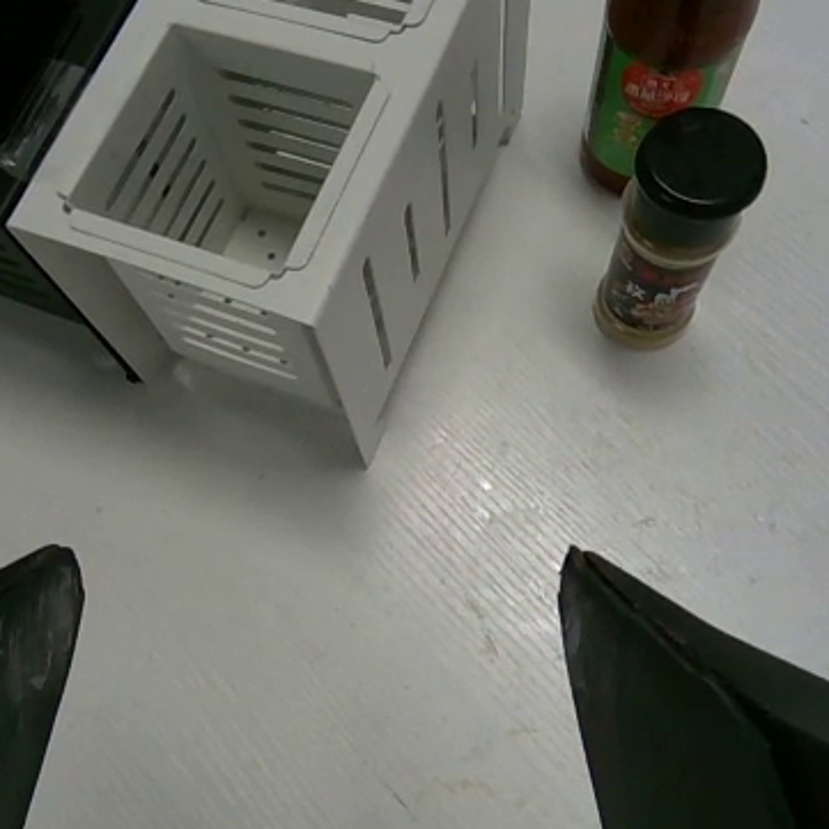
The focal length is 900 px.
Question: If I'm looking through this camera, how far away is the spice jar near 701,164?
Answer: Depth: 28.3cm.

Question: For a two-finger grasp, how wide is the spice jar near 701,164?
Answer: The spice jar near 701,164: about 3.6cm.

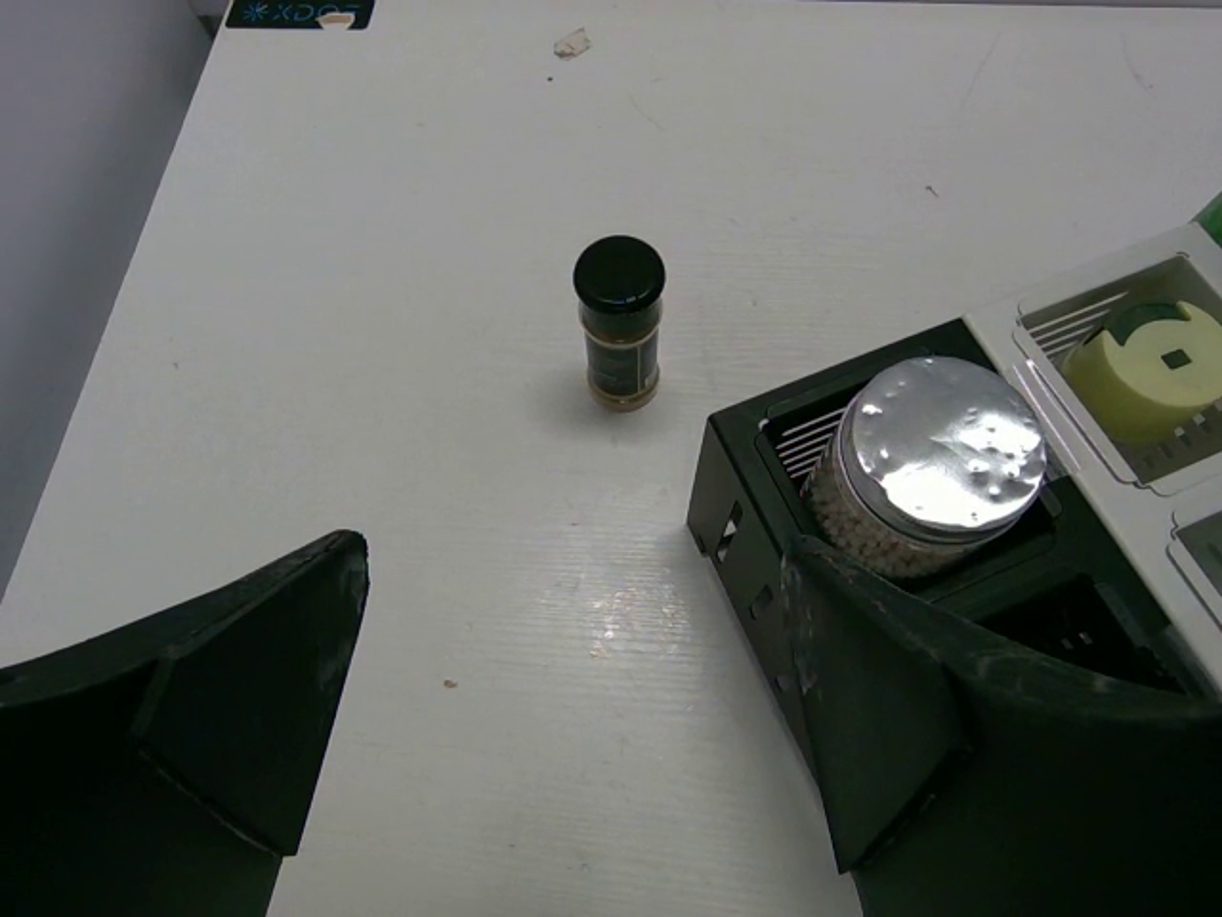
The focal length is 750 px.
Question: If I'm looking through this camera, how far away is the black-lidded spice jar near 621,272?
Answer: Depth: 33.1cm.

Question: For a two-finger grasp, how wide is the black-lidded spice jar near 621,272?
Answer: The black-lidded spice jar near 621,272: about 3.4cm.

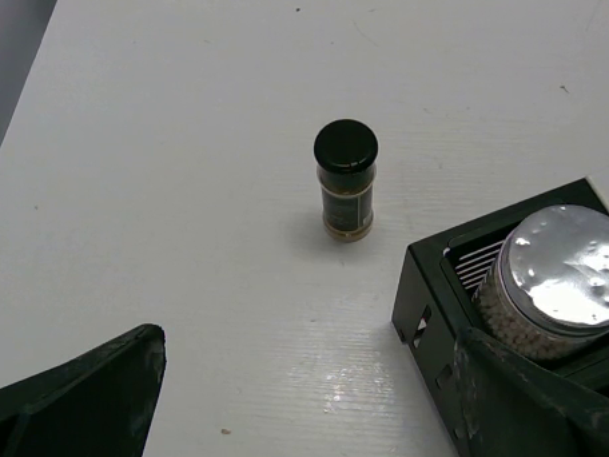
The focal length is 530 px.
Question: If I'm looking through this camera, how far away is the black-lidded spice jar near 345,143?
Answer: Depth: 33.2cm.

